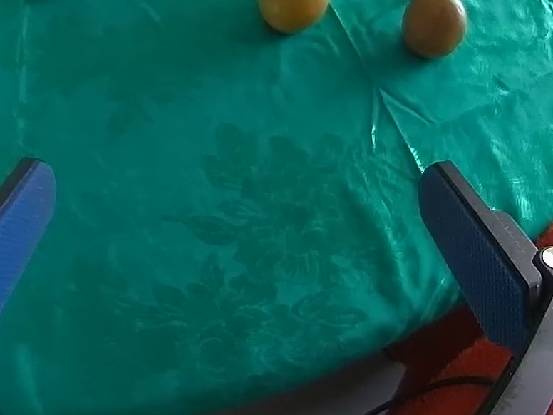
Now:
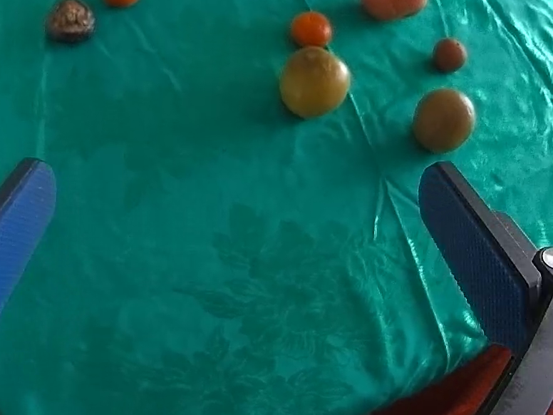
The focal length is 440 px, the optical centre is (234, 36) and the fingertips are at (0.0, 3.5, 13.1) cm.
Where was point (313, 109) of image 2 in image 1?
[294, 22]
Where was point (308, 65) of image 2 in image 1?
out of view
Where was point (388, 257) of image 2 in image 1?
[391, 168]
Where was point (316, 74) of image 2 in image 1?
out of view
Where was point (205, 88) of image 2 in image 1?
[185, 17]
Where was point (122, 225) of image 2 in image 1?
[107, 157]
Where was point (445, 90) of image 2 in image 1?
out of view
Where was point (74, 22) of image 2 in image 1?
out of view
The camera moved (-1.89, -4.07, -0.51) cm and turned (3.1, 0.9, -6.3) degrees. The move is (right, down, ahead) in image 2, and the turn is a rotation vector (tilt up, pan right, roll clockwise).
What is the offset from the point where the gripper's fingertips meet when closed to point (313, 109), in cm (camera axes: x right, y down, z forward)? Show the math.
In image 1: (294, 22)
Lens distortion: small
Corrected for the turn = (294, 22) rotated by (-3.1, -0.9, 6.3) degrees = (287, 52)
Parallax in y = 52 - 109 = -57 px
Pixels from centre = 52 - 36 = 16 px
Depth = (focal length · move down - pixels from centre · move ahead) / parallax = (440 · (-4.07) - 16 · (-0.51)) / (-57) = (-1790.8 - (-8.16)) / (-57) = -1782.64 / (-57) = 31.3 cm
Right of the camera ≈ 5.7 cm
Down from the camera ≈ 5.3 cm
Offset = (right, down, depth) - fingertips = (5.7, 5.3, 31.3) - (0.0, 3.5, 13.1) = (5.7, 1.8, 18.2) cm
Between the fingers? no
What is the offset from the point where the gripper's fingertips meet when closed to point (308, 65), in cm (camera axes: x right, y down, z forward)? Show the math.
In image 1: out of view, so can't triangulate
Depth ≈ 30.5 cm
Right of the camera = (x - centre x) · depth / focal length = (308 - 234) · 30.5 / 440 = 5.1 cm
Down from the camera = (y - centre y) · depth / focal length = (65 - 36) · 30.5 / 440 = 2.0 cm
Offset = (right, down, depth) - fingertips = (5.1, 2.0, 30.5) - (0.0, 3.5, 13.1) = (5.1, -1.5, 17.4) cm
Between the fingers? no
